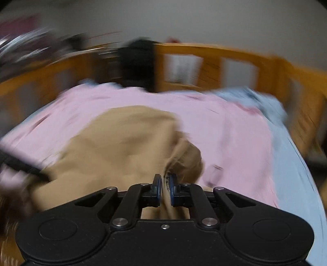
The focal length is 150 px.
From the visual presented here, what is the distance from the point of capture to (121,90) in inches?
26.99

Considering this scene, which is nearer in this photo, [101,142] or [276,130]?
[101,142]

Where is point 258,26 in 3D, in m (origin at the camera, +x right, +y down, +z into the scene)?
(1.342, -1.639, 1.439)

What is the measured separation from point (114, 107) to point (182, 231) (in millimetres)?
566

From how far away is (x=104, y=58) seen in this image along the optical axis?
1.00 m

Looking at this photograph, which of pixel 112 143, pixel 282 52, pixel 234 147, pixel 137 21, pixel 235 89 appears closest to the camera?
pixel 112 143

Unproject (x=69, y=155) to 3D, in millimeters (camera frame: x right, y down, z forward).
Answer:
(-170, 26, 231)

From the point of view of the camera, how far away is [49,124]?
436mm

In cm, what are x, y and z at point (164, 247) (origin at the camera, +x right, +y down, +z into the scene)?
(0.0, 3.5, 4.1)

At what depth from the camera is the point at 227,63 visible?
58.2 cm

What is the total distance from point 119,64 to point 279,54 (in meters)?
2.21

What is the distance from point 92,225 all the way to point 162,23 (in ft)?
8.50

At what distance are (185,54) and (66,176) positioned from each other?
0.67 metres

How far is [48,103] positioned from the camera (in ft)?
2.10

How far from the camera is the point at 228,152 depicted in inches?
12.86

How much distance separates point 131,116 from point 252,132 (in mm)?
330

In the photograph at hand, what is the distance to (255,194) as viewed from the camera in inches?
8.27

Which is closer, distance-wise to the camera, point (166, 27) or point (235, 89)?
point (235, 89)

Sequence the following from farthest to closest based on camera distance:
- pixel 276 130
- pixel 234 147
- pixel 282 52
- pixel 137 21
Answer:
pixel 137 21 → pixel 282 52 → pixel 276 130 → pixel 234 147

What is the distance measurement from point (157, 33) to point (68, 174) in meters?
2.48

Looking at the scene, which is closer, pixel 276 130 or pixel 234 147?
pixel 234 147

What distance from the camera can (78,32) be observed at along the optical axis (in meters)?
2.25

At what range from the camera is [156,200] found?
94 mm
